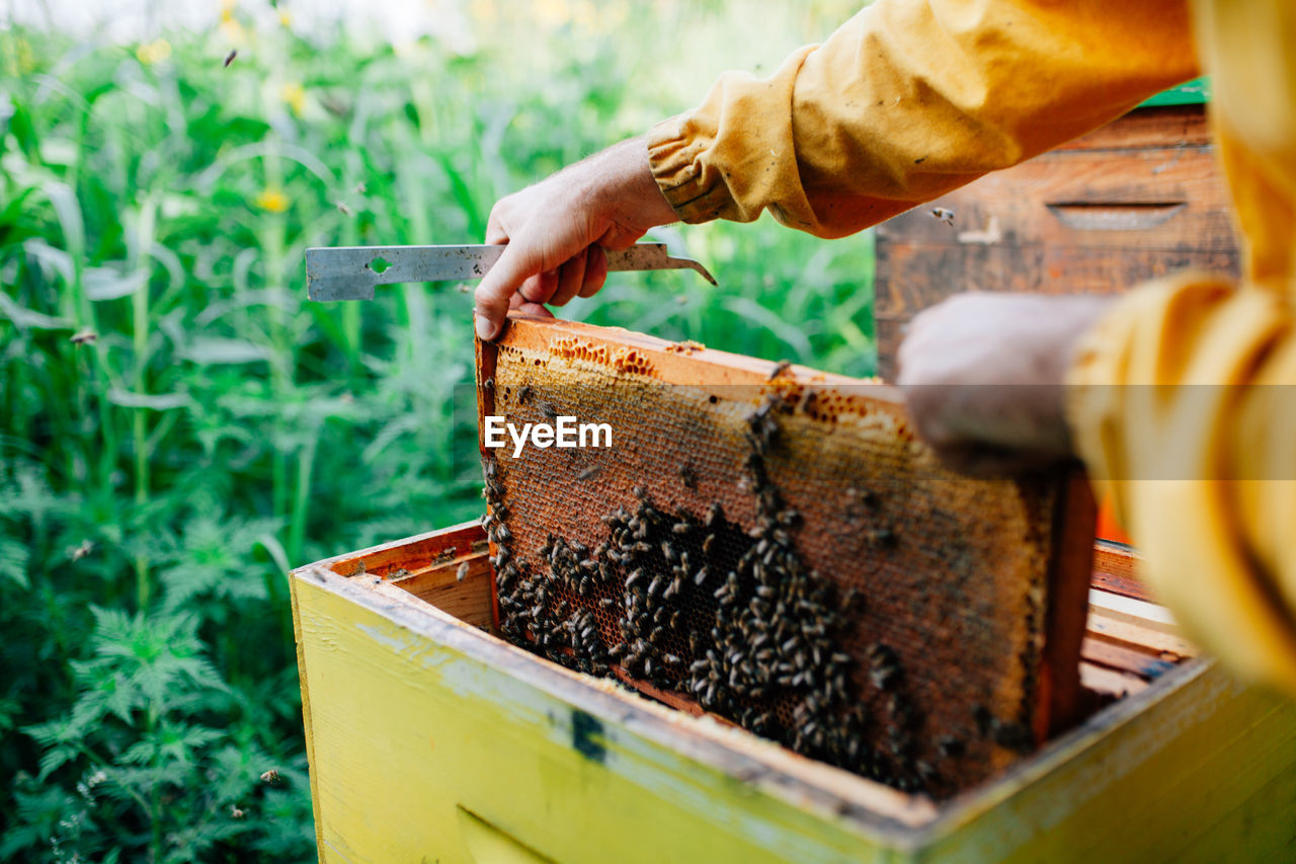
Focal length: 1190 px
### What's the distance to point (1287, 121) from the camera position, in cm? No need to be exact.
Estimated at 47 centimeters.

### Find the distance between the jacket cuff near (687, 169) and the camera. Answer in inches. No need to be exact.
I'd say 33 inches.

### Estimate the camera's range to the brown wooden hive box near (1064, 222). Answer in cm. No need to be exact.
Roughly 133 centimeters.

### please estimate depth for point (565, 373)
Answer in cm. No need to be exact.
About 79 centimeters.

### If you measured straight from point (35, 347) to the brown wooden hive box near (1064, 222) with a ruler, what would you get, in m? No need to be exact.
It's about 1.18 meters.

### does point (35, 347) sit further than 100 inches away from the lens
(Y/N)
N

